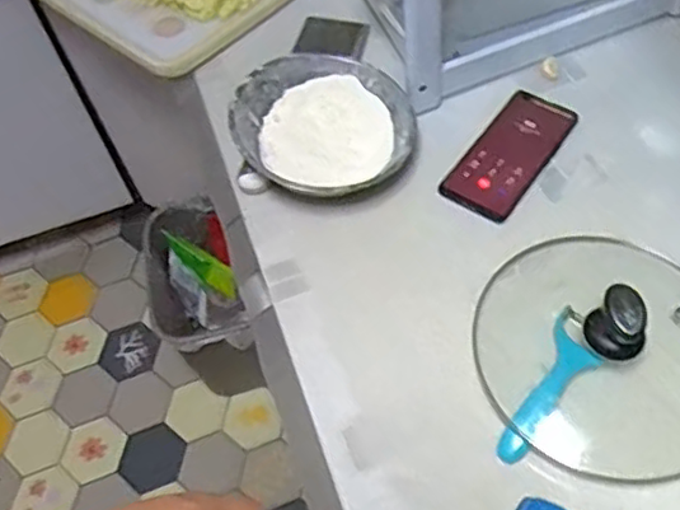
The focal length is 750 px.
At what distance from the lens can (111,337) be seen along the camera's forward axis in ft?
5.04

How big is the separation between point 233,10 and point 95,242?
2.868ft

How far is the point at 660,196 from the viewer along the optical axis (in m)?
0.73

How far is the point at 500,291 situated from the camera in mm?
681

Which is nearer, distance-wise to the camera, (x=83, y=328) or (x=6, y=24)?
(x=6, y=24)

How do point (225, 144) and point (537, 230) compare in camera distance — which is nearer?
point (537, 230)

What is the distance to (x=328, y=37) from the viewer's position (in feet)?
2.98

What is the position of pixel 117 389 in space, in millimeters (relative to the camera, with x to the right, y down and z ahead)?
(-425, 256, 1488)

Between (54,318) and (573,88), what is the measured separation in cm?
117.3

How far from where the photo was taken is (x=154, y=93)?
4.819 feet

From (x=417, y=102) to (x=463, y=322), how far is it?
0.856 feet

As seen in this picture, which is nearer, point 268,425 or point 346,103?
point 346,103

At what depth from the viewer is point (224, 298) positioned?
1340 mm

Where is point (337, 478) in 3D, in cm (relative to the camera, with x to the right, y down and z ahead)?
(-0.1, 17.4, 60.5)

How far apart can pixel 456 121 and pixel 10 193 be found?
105.9 cm

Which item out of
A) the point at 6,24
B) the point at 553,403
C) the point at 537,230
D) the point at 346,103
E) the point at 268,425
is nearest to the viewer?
the point at 553,403

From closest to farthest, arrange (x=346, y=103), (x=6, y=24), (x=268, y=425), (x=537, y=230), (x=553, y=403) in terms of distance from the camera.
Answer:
(x=553, y=403) → (x=537, y=230) → (x=346, y=103) → (x=6, y=24) → (x=268, y=425)

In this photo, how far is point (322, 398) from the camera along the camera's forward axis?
64.5cm

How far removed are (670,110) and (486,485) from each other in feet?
1.50

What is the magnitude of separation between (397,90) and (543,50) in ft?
0.62

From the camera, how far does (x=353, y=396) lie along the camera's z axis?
0.64 metres

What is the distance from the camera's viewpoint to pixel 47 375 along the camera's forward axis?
1.52 meters

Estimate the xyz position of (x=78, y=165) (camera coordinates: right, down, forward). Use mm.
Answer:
(-526, -181, 1526)
